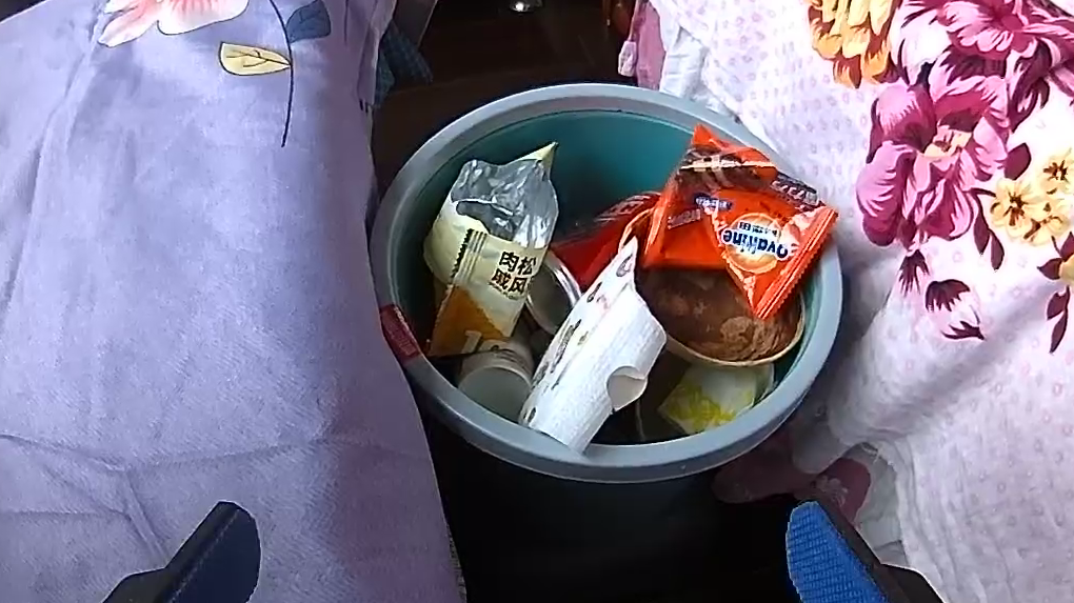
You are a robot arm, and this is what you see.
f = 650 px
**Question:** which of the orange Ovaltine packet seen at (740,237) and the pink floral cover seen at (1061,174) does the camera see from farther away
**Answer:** The farther one is the orange Ovaltine packet.

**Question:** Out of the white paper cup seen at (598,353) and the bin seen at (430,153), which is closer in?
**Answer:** The white paper cup, by the look of it.

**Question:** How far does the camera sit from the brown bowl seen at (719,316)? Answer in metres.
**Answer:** Estimated at 0.337 m.

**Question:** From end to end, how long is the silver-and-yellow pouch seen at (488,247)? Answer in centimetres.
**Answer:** That's around 9.9 cm.

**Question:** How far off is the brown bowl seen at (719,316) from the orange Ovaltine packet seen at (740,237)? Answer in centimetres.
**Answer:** 4.6 cm

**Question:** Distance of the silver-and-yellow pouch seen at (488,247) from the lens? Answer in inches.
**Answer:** Its depth is about 12.1 in.

